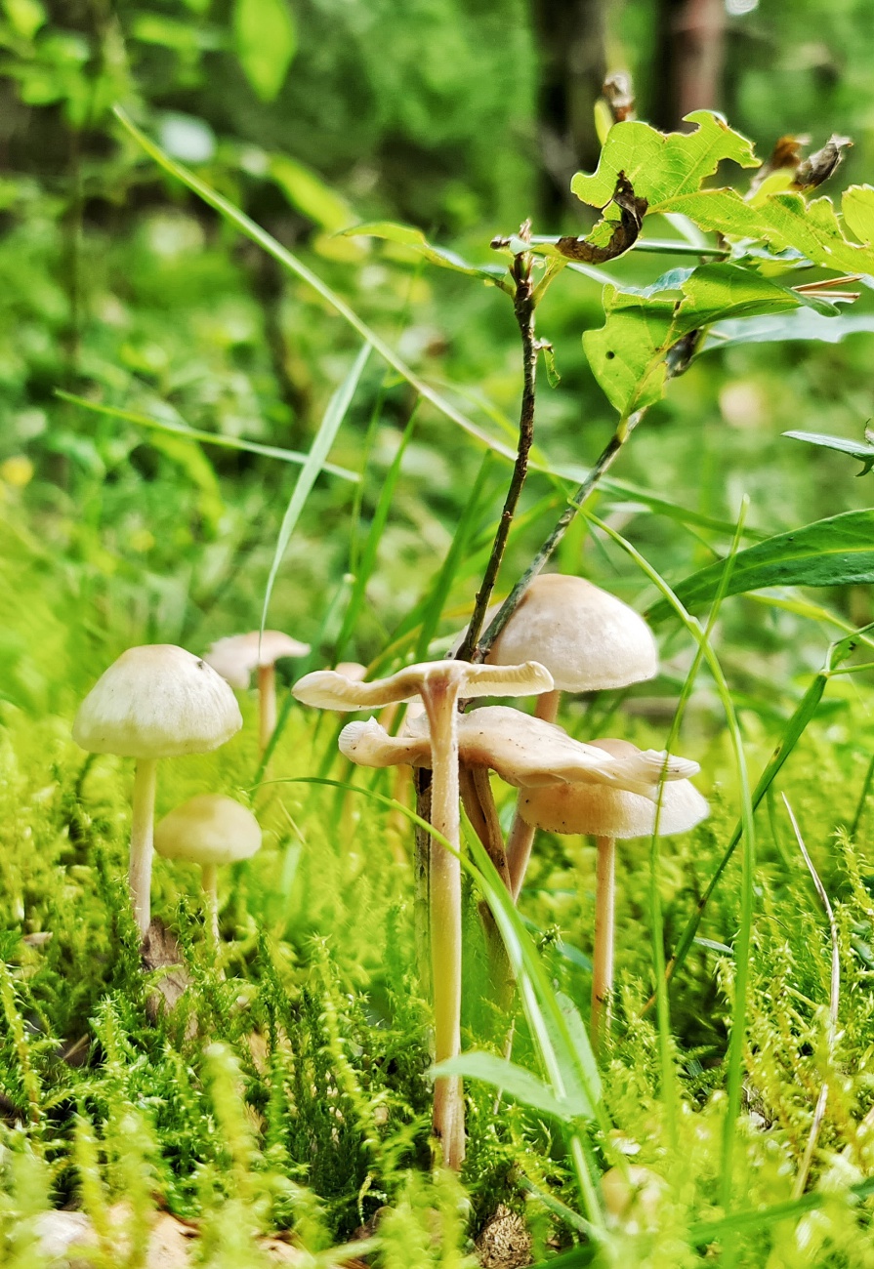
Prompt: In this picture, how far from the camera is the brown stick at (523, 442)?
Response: 169 millimetres

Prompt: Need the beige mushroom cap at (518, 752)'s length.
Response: 46 millimetres

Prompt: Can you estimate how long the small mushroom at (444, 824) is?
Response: 64 millimetres

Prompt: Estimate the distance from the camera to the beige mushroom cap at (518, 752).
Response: 155 millimetres

